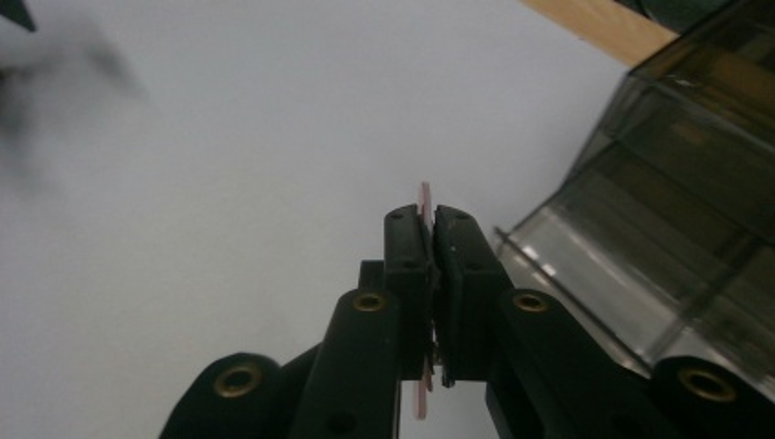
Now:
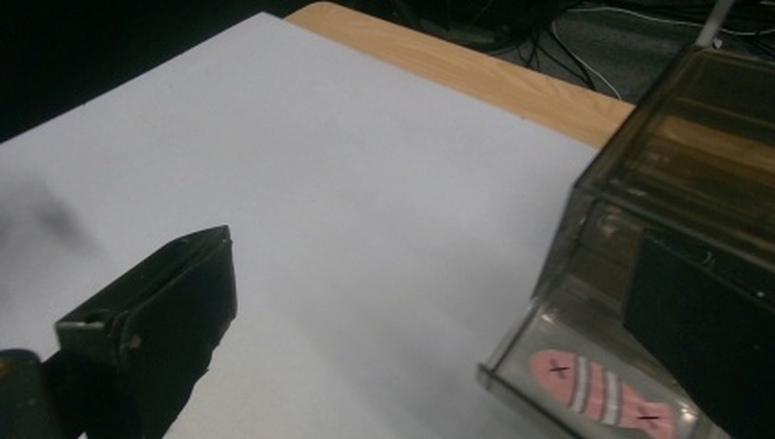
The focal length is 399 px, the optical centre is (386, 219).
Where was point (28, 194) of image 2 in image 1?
[80, 33]
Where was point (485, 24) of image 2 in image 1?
out of view
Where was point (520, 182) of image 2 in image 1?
[564, 99]
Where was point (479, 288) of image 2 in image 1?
[503, 187]
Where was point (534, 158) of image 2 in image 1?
[584, 79]
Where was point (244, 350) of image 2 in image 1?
[272, 202]
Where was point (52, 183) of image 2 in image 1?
[102, 26]
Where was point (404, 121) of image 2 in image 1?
[459, 22]
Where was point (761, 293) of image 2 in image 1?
on the gripper
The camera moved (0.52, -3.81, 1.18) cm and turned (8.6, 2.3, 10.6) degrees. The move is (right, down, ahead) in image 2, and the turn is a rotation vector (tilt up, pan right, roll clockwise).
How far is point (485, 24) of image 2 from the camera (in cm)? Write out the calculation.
Match in image 1: out of view, so can't triangulate
Estimated depth ≈ 156.7 cm
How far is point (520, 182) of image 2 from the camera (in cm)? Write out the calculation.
Match in image 1: (564, 99)
Lens distortion: small
Without the rotation = (564, 99) rotated by (-8.6, -2.3, -10.6) degrees = (521, 136)
Parallax in y = 136 - 182 = -46 px
Pixels from centre = 136 - 219 = -83 px
Depth = (focal length · move down - pixels from centre · move ahead) / parallax = (399 · (-3.81) - (-83) · 1.18) / (-46) = (-1520.19 - (-97.94)) / (-46) = -1422.25 / (-46) = 30.9 cm
